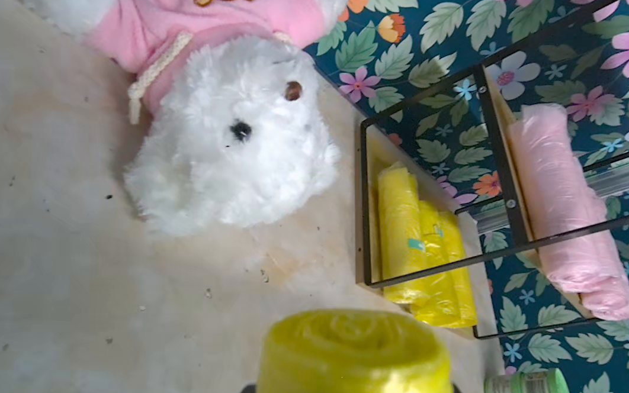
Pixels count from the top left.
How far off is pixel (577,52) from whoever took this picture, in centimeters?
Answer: Pixel (577,52) sits about 50.5 centimeters away.
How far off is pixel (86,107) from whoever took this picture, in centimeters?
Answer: Pixel (86,107) sits about 26.2 centimeters away.
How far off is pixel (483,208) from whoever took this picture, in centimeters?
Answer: Pixel (483,208) sits about 81.2 centimeters away.
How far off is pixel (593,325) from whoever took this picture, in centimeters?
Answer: Pixel (593,325) sits about 68.0 centimeters away.
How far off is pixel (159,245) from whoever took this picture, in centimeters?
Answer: Pixel (159,245) sits about 27.1 centimeters away.
